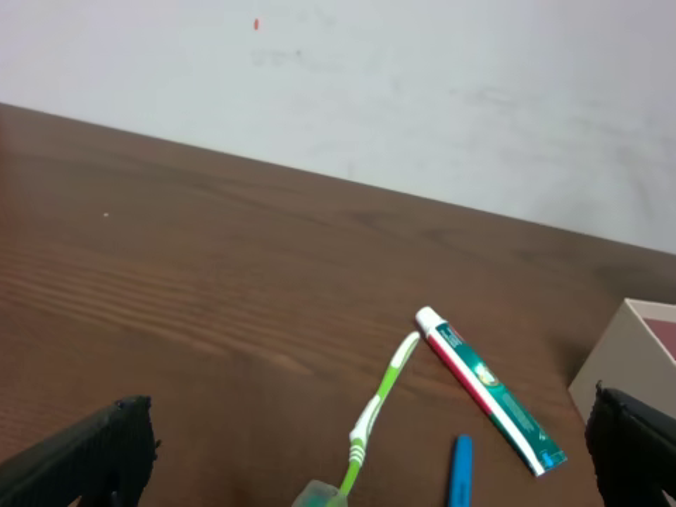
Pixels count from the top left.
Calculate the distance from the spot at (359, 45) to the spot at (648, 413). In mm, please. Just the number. 539
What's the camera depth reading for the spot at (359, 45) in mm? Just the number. 540
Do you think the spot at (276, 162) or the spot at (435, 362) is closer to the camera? spot at (435, 362)
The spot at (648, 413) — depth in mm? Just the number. 76
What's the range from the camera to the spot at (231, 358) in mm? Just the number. 324
